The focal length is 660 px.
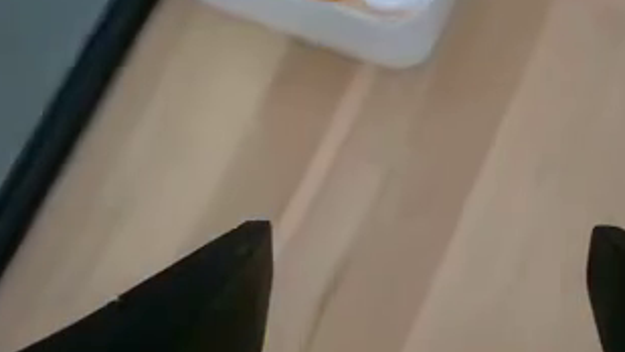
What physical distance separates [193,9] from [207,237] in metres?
0.15

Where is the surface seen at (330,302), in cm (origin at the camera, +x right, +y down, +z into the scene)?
(1.1, 7.0, 36.7)

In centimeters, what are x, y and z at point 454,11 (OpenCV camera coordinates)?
(8.7, -10.1, 39.0)

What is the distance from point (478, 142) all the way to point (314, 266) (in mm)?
116

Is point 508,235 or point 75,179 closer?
point 508,235

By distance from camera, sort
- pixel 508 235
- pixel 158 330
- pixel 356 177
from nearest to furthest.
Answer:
pixel 158 330, pixel 508 235, pixel 356 177

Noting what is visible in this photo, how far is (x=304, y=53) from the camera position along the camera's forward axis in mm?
405

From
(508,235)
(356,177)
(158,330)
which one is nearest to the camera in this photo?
(158,330)

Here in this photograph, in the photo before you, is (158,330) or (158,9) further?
(158,9)

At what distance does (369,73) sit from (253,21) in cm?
8.3

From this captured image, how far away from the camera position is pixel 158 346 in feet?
0.22

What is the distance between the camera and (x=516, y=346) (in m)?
0.34

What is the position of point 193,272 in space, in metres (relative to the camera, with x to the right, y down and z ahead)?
(-0.015, 0.012, 0.088)

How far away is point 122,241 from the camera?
0.41 metres

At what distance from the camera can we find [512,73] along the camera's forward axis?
1.221 feet

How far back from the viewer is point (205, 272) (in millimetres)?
88

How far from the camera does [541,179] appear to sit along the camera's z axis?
1.165 ft

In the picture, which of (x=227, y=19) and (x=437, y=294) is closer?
(x=437, y=294)

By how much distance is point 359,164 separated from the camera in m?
0.38

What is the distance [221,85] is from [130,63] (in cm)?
6.6

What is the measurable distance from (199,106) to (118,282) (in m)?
0.12

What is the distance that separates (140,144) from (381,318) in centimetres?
18.3

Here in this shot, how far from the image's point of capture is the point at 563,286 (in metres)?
0.34
